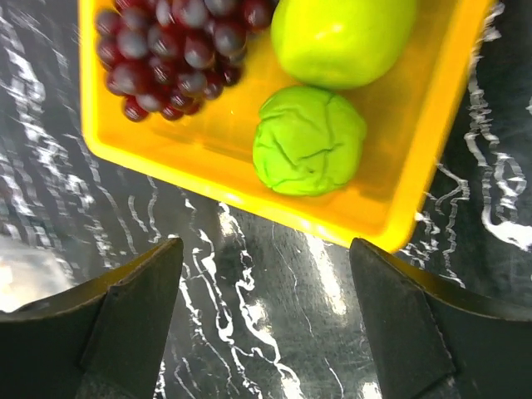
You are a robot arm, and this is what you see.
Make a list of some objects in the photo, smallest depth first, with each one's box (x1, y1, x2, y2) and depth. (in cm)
1. green apple: [271, 0, 417, 90], 15.6 cm
2. red grape bunch: [95, 0, 278, 122], 19.8 cm
3. yellow plastic tray: [79, 0, 491, 252], 20.7 cm

